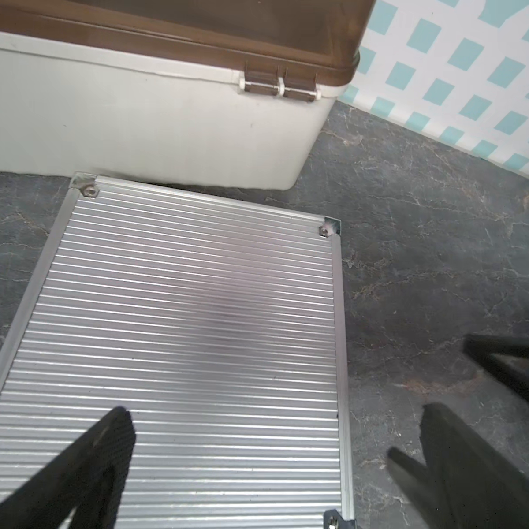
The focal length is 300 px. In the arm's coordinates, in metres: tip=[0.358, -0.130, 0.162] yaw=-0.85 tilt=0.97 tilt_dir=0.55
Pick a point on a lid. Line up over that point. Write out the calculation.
Lid: at (229, 45)
Going straight down, the gripper lands at: (229, 422)
Offset right in the image ≈ -0.027 m
Offset up in the image ≈ 0.191 m
Image right, in the arm's axes = (cos(yaw), sin(yaw)) = (cos(-0.85), sin(-0.85)) = (0.660, -0.751)
Image up, in the arm's axes = (-sin(yaw), cos(yaw)) = (0.751, 0.660)
Move = offset right × image right + offset up × image up = -0.027 × (0.660, -0.751) + 0.191 × (0.751, 0.660) = (0.126, 0.146) m
Target = tip + move = (0.358, -0.130) + (0.126, 0.146) = (0.484, 0.016) m
Distance to move = √(0.126² + 0.146²) = 0.193 m
Lined up before moving (within 0.02 m)? 0.193 ≥ 0.02, so no
